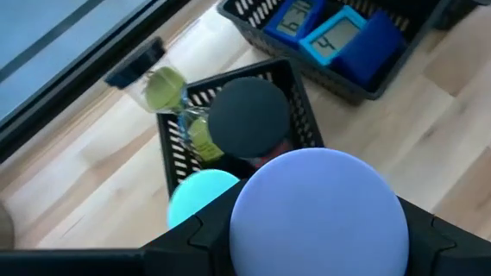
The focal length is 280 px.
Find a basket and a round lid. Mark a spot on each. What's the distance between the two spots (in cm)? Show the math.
Basket: at (274, 70), depth ≈ 22.0 cm
Round lid: at (248, 122), depth ≈ 15.0 cm
Gap in the image plane ≈ 4.9 cm
Depth gap = 22.0 - 15.0 = 7.0 cm
Total distance = sqrt(gap in the image plane^2 + depth gap^2) = sqrt(4.9^2 + 7.0^2) = 8.5 cm
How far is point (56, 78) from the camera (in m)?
0.285
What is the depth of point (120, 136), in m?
0.276
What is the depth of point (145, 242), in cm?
24.2
